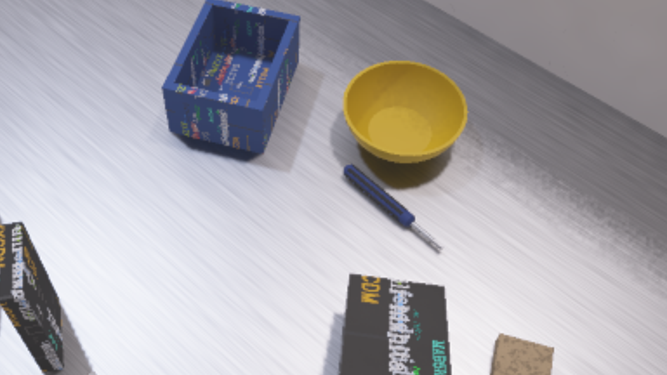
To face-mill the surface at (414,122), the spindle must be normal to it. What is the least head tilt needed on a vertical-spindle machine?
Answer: about 1 deg
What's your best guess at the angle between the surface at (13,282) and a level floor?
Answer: about 1 deg
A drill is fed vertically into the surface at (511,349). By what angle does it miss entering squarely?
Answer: about 0 deg
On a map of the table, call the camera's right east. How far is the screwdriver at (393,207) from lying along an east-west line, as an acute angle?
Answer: about 45 deg
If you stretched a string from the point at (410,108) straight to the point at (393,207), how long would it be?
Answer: about 11 centimeters
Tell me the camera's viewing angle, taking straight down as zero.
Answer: about 34 deg
